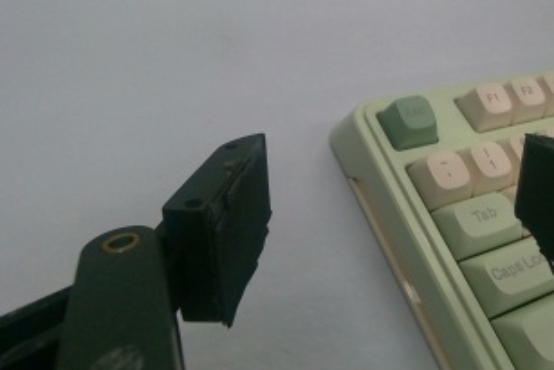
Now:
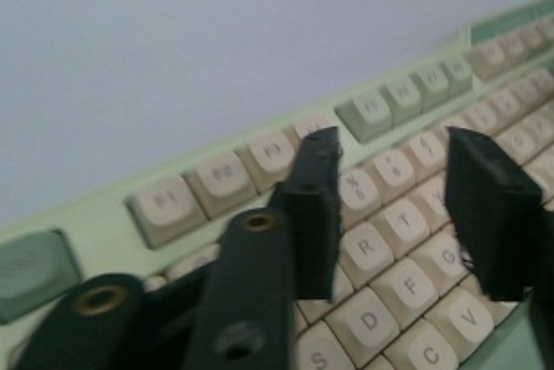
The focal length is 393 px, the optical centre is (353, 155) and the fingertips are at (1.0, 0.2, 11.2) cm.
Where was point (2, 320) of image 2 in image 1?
[398, 147]
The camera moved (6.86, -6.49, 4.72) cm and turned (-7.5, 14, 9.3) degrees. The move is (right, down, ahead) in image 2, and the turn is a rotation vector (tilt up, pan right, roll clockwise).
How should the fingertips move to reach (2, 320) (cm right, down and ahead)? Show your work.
Match in image 1: (398, 147)
Lens distortion: small
Corrected for the turn = (398, 147) rotated by (7.5, -14, -9.3) degrees = (296, 96)
Disparity in x = 296 - 2 = 294 px
Pixels from centre = 296 - 353 = -57 px
Depth = (focal length × move right - pixels from centre × move ahead) / disparity = (393 × 6.86 - (-57) × 4.72) / 294 = (2695.98 - (-269.04)) / 294 = 2965.02 / 294 = 10.1 cm
Right of the camera = (x - centre x) × depth / focal length = (2 - 353) × 10.1 / 393 = -9.0 cm
Down from the camera = (y - centre y) × depth / focal length = (320 - 155) × 10.1 / 393 = 4.2 cm
Offset = (right, down, depth) - fingertips = (-9.0, 4.2, 10.1) - (1.0, 0.2, 11.2) = (-10.0, 4.0, -1.1) cm
Between the fingers? no
